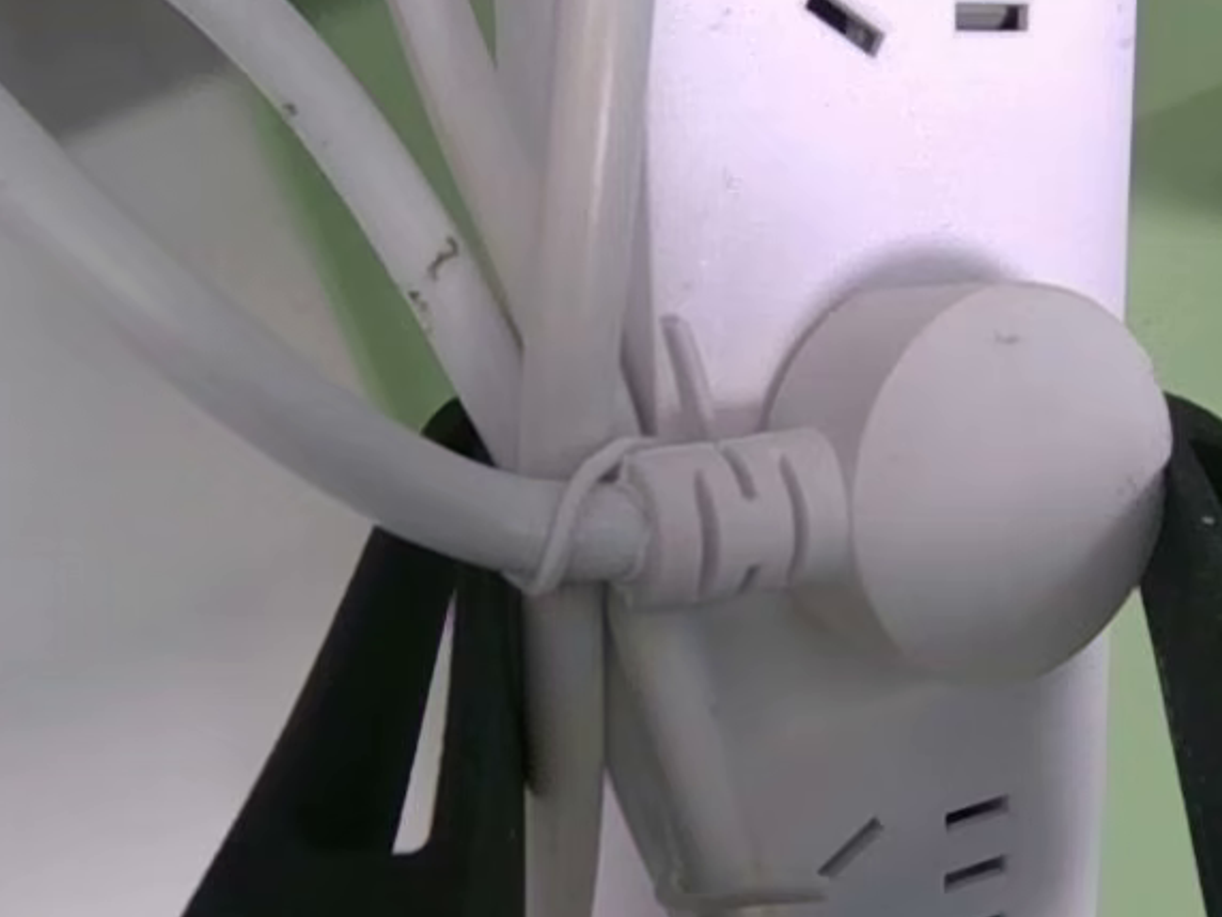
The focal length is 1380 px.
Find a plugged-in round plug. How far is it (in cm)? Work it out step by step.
Position in the image: (977, 394)
Endpoints: (968, 285), (968, 680)
Apparent span = 680 − 285 = 395 px
Actual span ≈ 3.3 cm
Distance from the camera = focal length × actual span / apparent span = 1380 × 3.3 / 395 = 11.5 cm
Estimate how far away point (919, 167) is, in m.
0.12
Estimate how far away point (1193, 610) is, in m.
0.11
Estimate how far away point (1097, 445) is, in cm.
11.7
